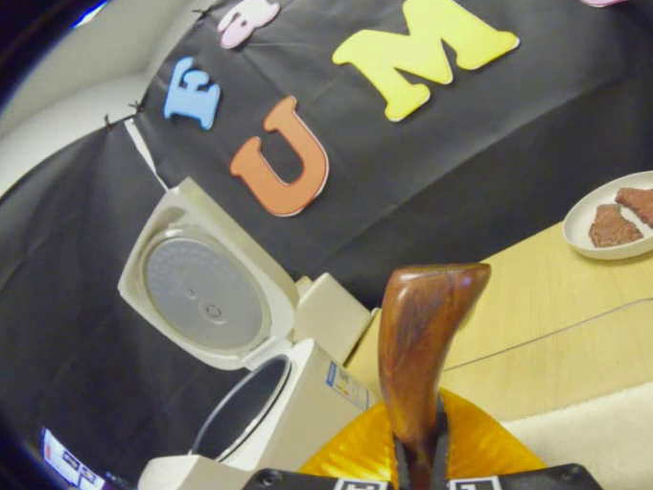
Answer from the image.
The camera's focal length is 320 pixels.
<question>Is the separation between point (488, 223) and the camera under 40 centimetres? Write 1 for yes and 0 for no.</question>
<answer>0</answer>
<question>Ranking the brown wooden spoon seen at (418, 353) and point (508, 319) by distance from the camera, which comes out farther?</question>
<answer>point (508, 319)</answer>
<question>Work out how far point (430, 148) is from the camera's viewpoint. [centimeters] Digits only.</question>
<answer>58.4</answer>
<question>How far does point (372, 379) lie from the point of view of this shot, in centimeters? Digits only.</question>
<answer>44.3</answer>
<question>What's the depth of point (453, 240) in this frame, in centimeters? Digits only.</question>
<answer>62.5</answer>
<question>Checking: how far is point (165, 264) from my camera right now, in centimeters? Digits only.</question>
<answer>34.8</answer>
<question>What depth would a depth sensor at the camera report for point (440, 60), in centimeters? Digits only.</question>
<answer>50.0</answer>
